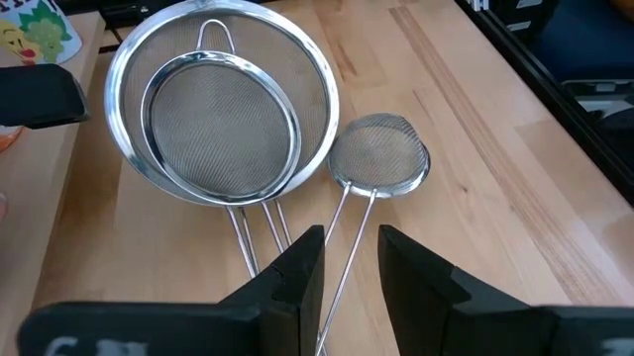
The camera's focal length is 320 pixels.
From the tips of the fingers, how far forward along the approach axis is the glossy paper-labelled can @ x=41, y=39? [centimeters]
Around 22.8 cm.

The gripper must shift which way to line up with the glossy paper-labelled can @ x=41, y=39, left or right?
Left.

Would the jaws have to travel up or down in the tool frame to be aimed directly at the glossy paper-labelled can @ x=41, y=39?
Up.

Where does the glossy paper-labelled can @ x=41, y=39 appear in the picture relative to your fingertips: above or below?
Above.

